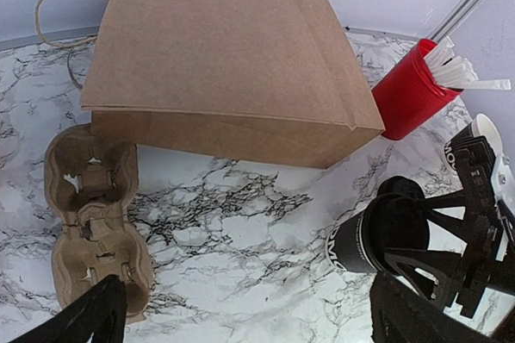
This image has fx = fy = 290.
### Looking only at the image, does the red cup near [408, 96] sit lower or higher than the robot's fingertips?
higher

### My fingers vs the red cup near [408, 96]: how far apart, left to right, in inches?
right by 9.7

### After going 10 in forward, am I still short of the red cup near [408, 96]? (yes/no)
yes

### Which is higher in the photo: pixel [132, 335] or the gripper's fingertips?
the gripper's fingertips

